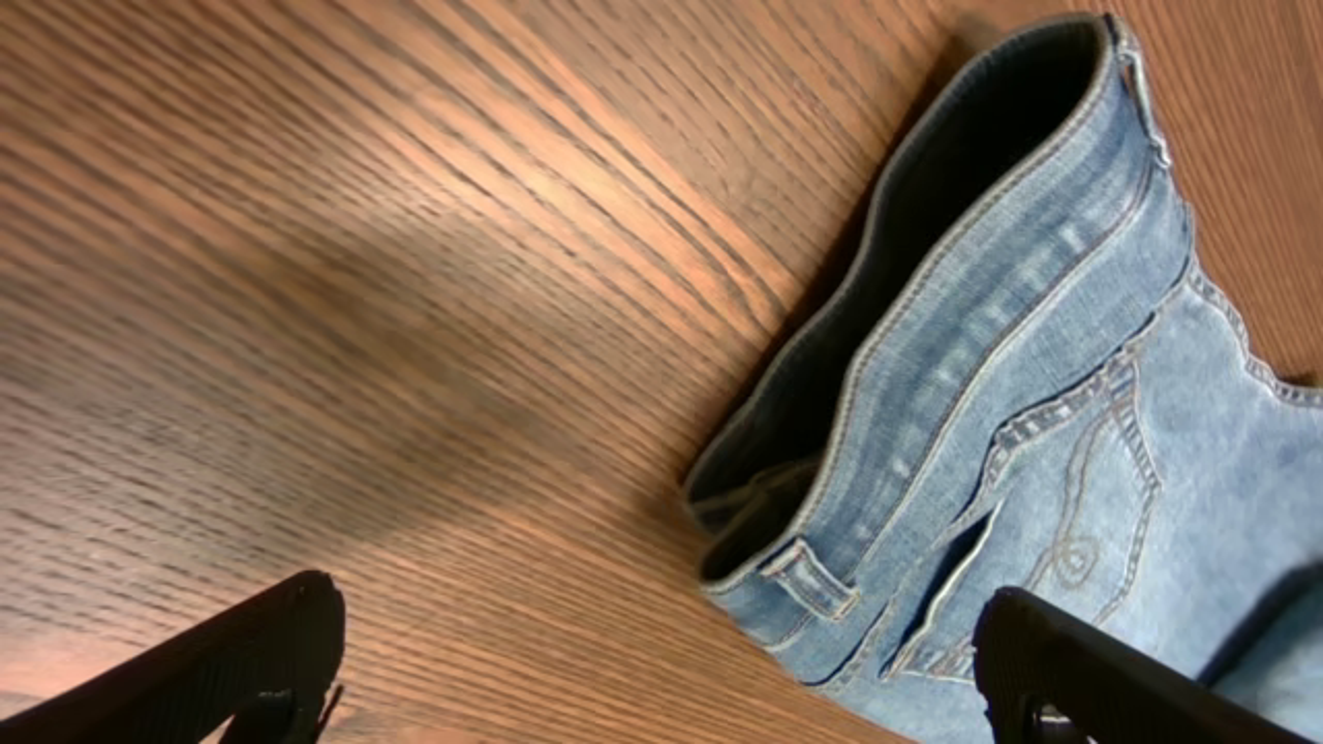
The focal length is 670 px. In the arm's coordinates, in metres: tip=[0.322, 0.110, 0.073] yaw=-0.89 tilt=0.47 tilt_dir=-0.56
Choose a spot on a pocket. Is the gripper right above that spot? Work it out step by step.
Pocket: pixel (1096, 492)
Where the gripper would land: (512, 413)
Error right in the picture ≈ 0.235 m
Error up in the picture ≈ -0.068 m
Picture right, in the arm's axes = (cos(yaw), sin(yaw)) = (cos(-0.89), sin(-0.89)) = (0.629, -0.777)
Picture up, in the arm's axes = (-sin(yaw), cos(yaw)) = (0.777, 0.629)
Move = error right · picture right + error up · picture up = 0.235 · (0.629, -0.777) + (-0.068) · (0.777, 0.629) = (0.095, -0.225) m
Target = tip + move = (0.322, 0.110) + (0.095, -0.225) = (0.417, -0.115) m
Length of the move = √(0.095² + (-0.225)²) = 0.244 m
Lined up (within 0.02 m)? 0.244 ≥ 0.02, so no
